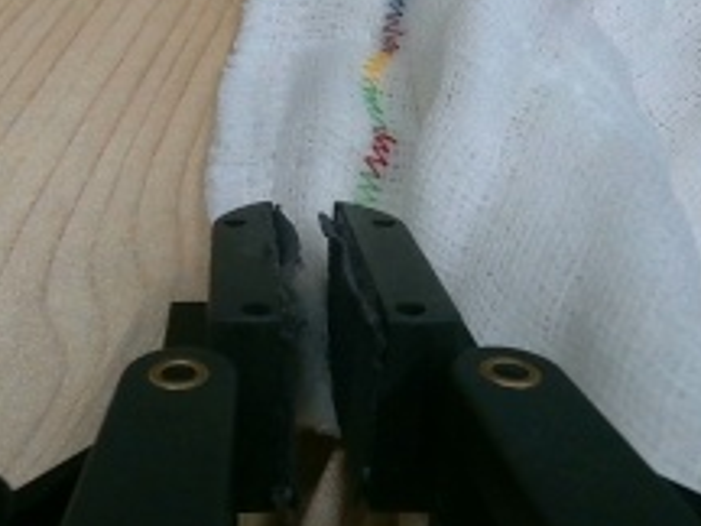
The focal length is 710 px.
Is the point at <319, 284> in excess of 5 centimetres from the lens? Yes.
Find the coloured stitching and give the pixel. <381, 63>
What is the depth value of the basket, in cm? Not visible.
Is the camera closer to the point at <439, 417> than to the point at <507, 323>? Yes.
